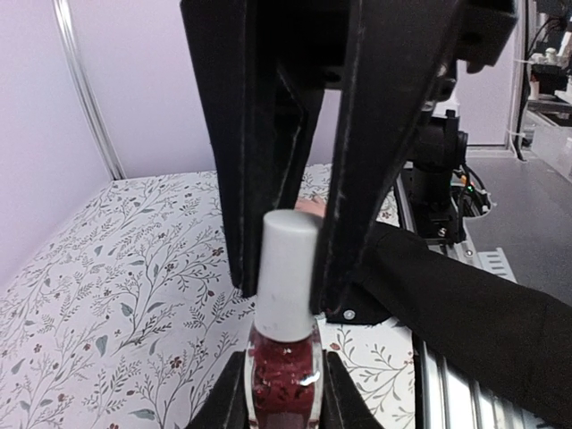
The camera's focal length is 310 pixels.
<question>is the white cap at <286, 268> further away than 1.1 inches from cam</question>
<answer>yes</answer>
<question>Who's closer to the camera, the spot at <206, 301> or the small bottle at <284, 371>?</question>
<answer>the small bottle at <284, 371></answer>
<question>What is the depth value of the spot at <548, 252>?</question>
<answer>11.8 inches</answer>
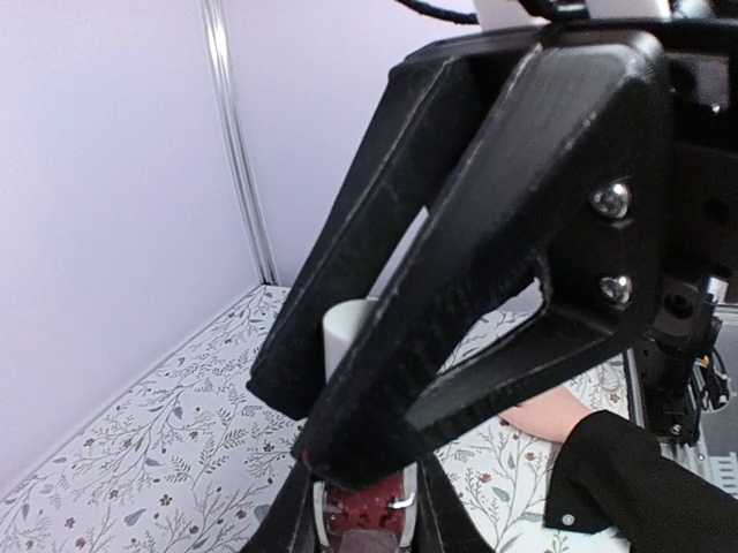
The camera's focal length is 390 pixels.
<question>is the small dark-red bottle at <367, 505> further away than 6.3 inches from cam</question>
<answer>no</answer>
<question>Who's closer to the camera, the spot at <162, 438> or the spot at <149, 168>?</question>
<answer>the spot at <162, 438></answer>
<question>What is the depth value of the spot at <595, 461>?</question>
<answer>11.8 inches</answer>
